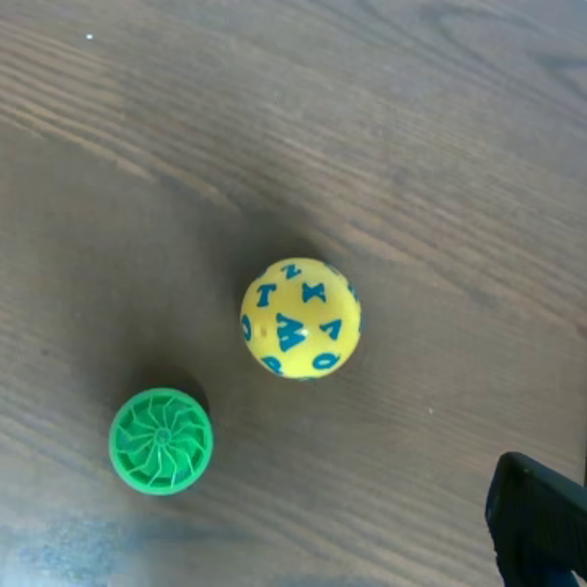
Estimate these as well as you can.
Does a leftward nudge carry the green ribbed disc away from the centre or toward the centre of the image?
away from the centre
If the green ribbed disc were nudged slightly to the right from the camera's view, would the green ribbed disc and the yellow ball end up further apart or closer together?
closer together
